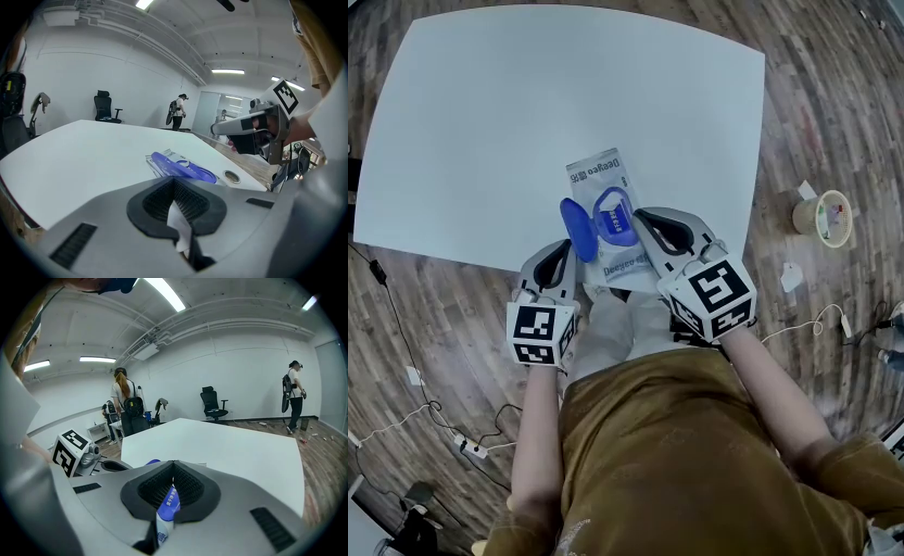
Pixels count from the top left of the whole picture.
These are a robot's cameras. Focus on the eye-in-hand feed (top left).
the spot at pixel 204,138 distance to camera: 3.83 metres
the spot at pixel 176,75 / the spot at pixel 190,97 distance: 1.34 metres
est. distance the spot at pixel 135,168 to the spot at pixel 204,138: 4.00 metres
